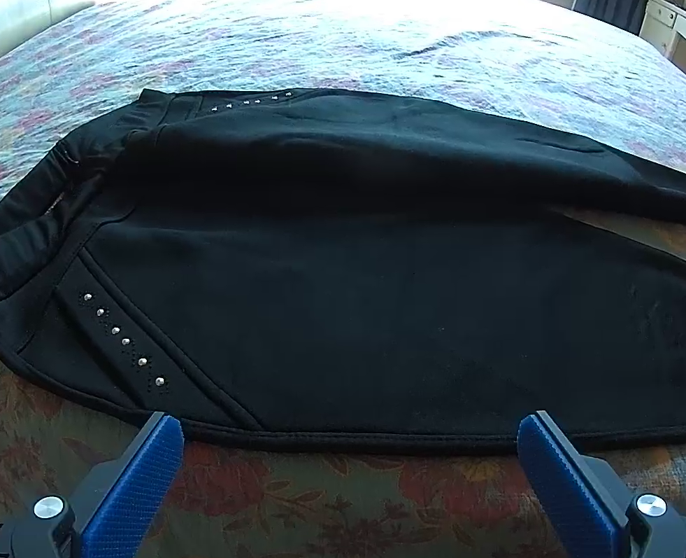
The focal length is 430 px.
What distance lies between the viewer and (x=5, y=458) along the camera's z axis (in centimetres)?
15.4

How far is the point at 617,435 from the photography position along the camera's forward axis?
178 millimetres

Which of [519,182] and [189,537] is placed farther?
[519,182]

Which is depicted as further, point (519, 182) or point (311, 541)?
point (519, 182)

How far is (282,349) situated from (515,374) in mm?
120

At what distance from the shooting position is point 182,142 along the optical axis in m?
0.30

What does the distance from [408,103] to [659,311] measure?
0.29m

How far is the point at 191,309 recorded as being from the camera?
21.8 cm

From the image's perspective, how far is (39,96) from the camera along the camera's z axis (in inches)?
17.51

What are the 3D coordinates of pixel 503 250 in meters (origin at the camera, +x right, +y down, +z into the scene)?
(0.105, -0.019, 0.267)

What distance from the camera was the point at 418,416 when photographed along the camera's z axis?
0.19 m

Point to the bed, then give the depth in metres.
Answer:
(349, 529), 0.155 metres

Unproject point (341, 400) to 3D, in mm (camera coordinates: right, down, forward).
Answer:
(-1, 55, 189)

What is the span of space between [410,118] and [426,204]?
0.390 feet

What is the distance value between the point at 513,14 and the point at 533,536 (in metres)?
1.10

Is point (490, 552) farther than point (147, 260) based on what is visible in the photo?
No

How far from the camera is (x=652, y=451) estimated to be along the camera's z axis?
0.575ft

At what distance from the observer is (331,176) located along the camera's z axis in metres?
0.30
